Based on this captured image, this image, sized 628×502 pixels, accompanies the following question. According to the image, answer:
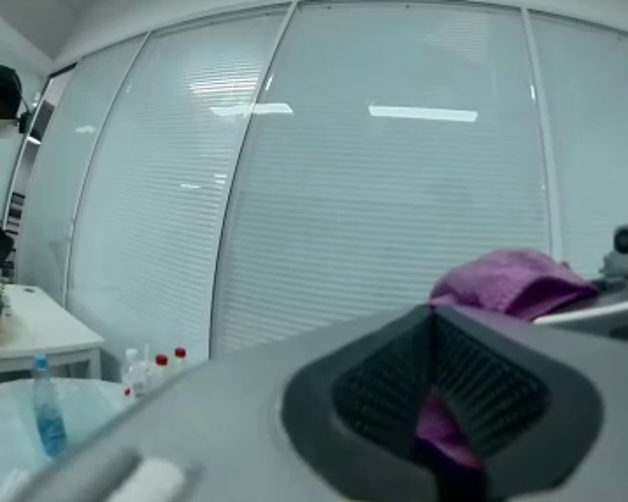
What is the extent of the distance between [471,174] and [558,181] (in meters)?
0.328

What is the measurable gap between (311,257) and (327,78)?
0.699 metres

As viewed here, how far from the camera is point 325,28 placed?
95.9 centimetres

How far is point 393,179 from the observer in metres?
0.823

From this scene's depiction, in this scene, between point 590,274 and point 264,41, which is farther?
point 264,41

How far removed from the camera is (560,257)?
61.2 centimetres

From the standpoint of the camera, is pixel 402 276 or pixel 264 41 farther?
pixel 264 41

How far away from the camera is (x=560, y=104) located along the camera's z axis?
0.586 metres

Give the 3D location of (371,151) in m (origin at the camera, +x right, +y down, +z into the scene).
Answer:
(0.182, -0.336, 0.854)

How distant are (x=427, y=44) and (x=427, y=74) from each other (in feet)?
0.542

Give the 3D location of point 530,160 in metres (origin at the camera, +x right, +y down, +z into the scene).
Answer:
(0.712, -0.277, 0.646)

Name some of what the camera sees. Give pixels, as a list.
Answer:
- cloth (446,415)

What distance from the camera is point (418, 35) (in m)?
0.801

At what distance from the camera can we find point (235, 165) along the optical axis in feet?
3.420

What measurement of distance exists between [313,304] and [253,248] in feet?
0.941

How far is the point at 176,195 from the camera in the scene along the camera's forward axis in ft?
3.762

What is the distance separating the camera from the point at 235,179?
1.043 m
